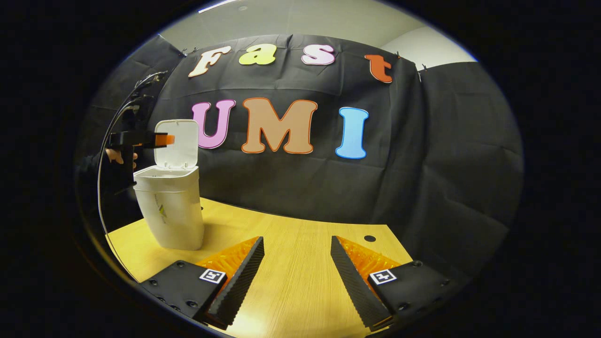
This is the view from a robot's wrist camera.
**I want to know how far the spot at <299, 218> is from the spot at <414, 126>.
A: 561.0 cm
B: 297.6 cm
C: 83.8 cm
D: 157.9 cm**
C

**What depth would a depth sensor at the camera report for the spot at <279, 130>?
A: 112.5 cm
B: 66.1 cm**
B

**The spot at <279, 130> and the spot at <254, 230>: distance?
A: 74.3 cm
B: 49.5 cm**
B

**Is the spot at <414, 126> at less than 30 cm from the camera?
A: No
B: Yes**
A

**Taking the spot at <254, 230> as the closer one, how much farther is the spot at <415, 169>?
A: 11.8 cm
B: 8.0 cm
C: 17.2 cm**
A

